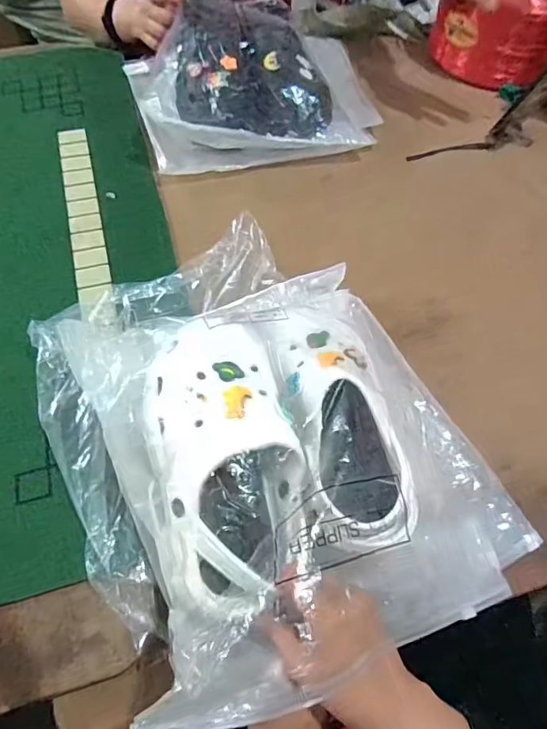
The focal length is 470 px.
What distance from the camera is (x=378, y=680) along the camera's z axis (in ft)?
0.98

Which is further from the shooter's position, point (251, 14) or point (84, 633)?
point (251, 14)

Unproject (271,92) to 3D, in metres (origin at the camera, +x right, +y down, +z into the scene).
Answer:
(-0.001, -0.373, 0.679)

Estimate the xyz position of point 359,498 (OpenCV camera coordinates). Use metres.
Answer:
(0.063, 0.098, 0.333)

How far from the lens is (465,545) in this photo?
1.275 ft

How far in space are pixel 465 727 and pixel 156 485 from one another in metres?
0.28

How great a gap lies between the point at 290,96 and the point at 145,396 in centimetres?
50.7

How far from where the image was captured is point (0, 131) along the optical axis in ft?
2.34

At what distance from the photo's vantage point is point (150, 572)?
1.318ft

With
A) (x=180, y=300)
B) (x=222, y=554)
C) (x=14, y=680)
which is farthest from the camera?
(x=180, y=300)

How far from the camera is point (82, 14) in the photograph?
894 millimetres

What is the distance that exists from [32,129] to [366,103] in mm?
489

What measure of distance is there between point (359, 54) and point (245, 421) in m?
0.80

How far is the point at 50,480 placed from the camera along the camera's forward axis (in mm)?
445

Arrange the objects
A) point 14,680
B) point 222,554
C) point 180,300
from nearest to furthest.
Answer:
1. point 222,554
2. point 14,680
3. point 180,300

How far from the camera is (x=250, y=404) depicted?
38.0cm

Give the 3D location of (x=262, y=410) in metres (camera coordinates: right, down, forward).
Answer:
(-0.009, 0.038, 0.380)

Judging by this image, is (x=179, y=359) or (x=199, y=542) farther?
(x=179, y=359)

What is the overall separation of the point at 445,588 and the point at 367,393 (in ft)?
0.56

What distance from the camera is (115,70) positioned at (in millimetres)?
783

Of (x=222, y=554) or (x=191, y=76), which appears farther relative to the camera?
(x=191, y=76)

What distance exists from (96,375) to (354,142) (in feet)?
1.69

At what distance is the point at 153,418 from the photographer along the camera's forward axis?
1.278ft
